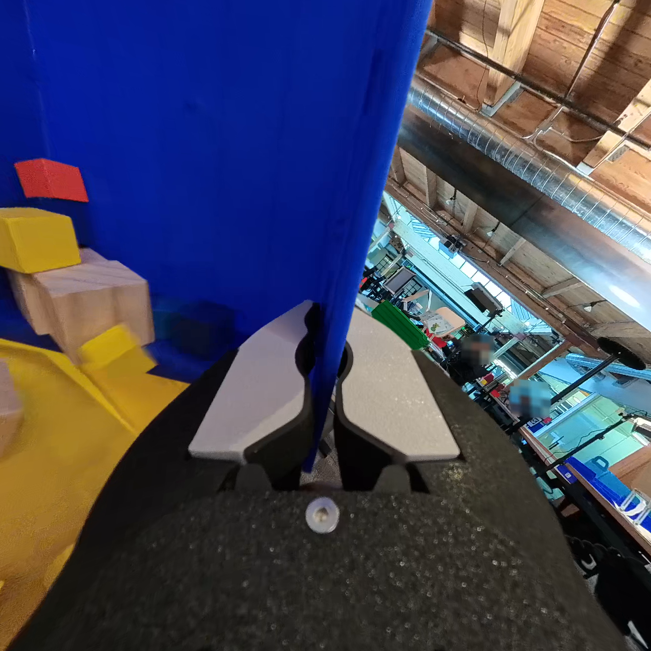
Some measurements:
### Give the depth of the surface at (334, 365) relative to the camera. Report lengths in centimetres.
~8.9 centimetres

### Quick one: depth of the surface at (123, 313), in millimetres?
~133 millimetres

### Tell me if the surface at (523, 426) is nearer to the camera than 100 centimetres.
no

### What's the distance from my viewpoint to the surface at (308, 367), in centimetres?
~10.5 centimetres

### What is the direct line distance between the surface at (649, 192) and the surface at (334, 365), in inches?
~170.5 inches

